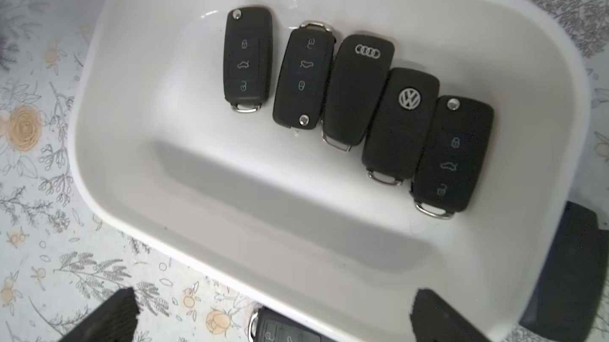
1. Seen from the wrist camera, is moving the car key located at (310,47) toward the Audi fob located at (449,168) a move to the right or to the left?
right
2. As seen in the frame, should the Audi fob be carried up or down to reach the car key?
up
